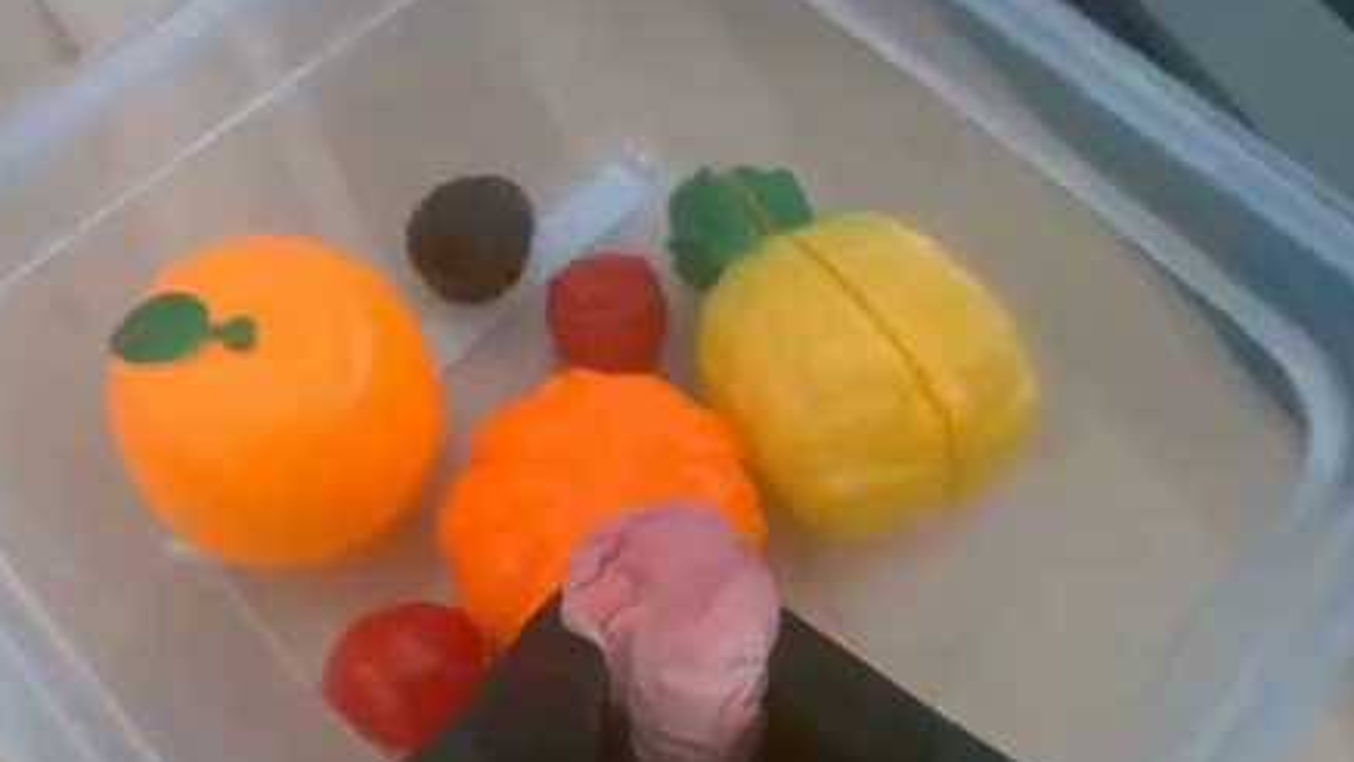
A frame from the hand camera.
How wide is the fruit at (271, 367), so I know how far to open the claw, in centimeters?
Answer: Roughly 5cm.
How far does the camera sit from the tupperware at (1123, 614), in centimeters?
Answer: Roughly 19cm.
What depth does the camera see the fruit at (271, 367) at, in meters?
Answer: Roughly 0.15m.
